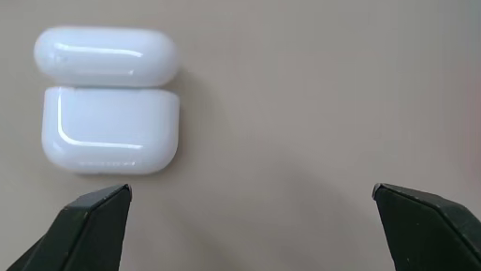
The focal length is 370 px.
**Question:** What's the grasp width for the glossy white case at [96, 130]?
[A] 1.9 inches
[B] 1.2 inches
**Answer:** [B]

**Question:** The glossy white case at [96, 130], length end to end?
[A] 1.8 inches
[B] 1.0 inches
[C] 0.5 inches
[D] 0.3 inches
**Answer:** [A]

